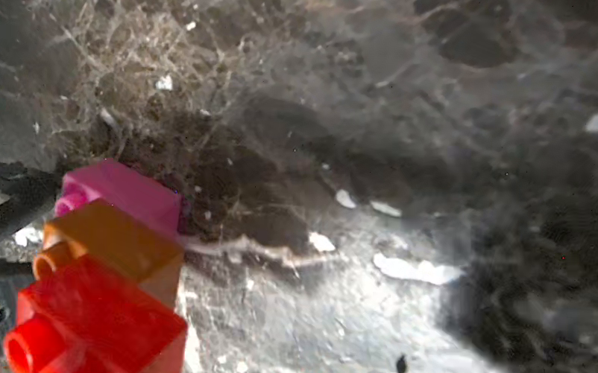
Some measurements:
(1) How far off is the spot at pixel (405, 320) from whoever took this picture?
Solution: 13 centimeters
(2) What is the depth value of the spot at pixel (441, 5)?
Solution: 10 centimeters
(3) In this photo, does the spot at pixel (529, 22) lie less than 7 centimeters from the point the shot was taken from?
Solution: no
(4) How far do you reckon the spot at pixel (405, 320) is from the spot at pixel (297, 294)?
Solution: 3 centimeters
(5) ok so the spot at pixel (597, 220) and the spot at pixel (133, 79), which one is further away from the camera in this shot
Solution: the spot at pixel (133, 79)
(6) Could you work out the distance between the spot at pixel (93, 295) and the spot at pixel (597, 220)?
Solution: 10 centimeters
